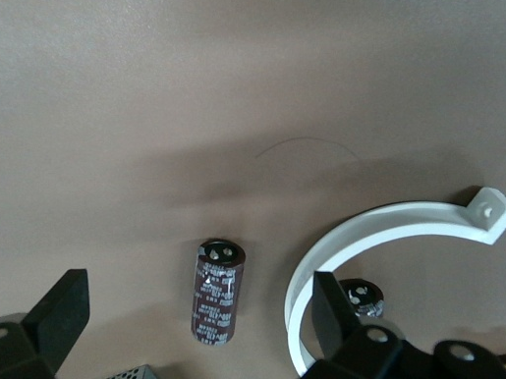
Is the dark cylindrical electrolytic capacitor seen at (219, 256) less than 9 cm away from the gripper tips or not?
yes
